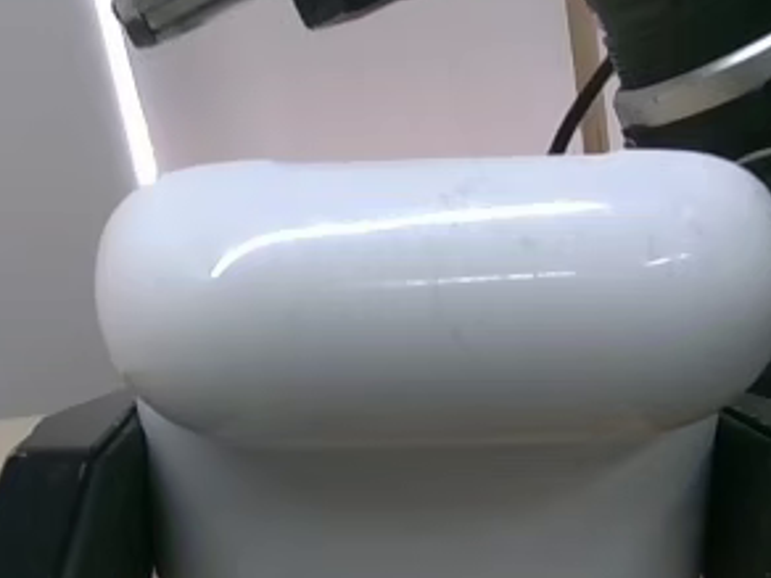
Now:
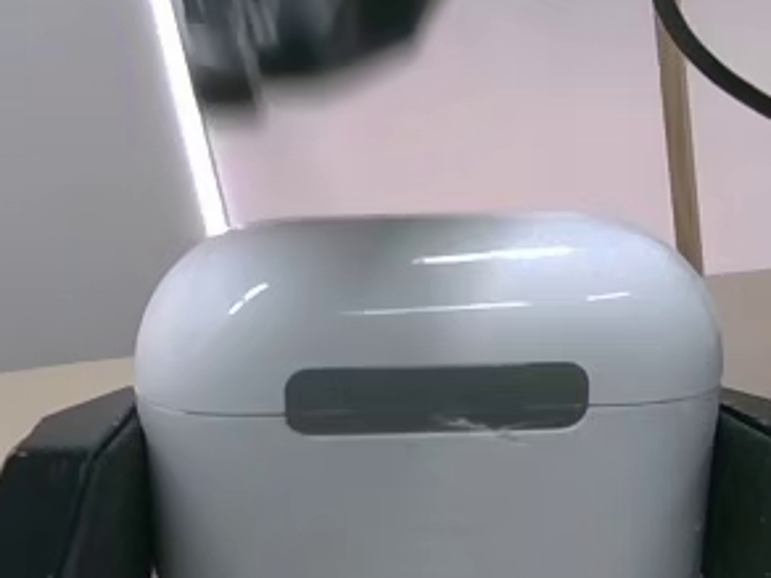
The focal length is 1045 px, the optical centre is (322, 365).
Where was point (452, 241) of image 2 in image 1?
moved
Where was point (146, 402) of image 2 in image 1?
on the gripper
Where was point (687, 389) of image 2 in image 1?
moved
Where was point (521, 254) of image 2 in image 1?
moved
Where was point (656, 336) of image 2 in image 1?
moved
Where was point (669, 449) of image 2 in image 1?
moved
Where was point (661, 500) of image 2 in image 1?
moved
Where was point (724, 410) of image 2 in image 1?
on the gripper
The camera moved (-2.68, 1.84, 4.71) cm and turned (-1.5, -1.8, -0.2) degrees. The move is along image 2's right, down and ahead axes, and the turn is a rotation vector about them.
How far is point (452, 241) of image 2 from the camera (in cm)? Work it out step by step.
In image 1: it moved, so can't triangulate
Depth by eye ≈ 8.6 cm
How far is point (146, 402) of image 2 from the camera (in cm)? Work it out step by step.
In image 1: it moves with the camera, so can't triangulate
Depth by eye ≈ 9.0 cm
